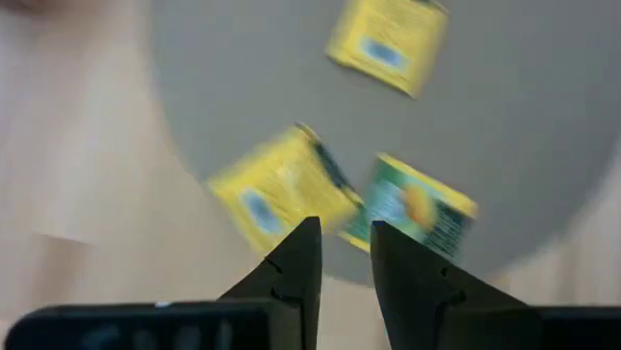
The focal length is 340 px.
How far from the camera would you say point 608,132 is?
258 millimetres

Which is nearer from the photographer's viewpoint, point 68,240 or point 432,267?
point 432,267

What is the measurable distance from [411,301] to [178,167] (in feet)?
0.62

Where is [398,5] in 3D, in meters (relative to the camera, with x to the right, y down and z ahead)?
(0.064, -0.123, 0.244)

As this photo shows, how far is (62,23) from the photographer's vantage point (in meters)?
0.22

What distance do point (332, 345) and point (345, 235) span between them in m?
0.07

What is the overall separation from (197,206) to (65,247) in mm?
83

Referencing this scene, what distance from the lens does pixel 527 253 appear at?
24.4 cm

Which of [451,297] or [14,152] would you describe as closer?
[451,297]

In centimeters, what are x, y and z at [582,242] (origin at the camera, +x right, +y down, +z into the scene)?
(20.6, 5.1, 24.9)

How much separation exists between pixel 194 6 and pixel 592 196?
1.063 ft

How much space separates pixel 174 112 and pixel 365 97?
0.13 m

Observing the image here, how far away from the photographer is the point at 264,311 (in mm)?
36

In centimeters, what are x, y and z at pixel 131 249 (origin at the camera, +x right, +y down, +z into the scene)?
(-11.3, 4.7, 21.8)

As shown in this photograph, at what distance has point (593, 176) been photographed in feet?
0.83

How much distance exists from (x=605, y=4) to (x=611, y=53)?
0.132 feet

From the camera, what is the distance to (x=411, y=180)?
0.779ft

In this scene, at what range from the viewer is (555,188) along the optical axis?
0.25m

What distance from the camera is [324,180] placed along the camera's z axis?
0.732ft

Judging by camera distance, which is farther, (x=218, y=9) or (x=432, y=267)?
(x=218, y=9)

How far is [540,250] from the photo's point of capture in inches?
9.65
